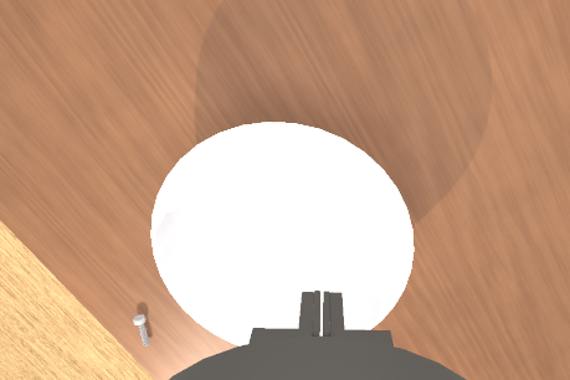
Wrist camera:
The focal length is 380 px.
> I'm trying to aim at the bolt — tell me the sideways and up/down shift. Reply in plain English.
Move 15.2 centimeters to the left and 14.2 centimeters down.
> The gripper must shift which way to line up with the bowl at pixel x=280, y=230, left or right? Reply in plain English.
Going by the photo, left.
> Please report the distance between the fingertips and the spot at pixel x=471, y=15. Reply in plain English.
Estimated at 19.8 centimeters.
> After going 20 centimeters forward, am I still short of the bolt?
No.
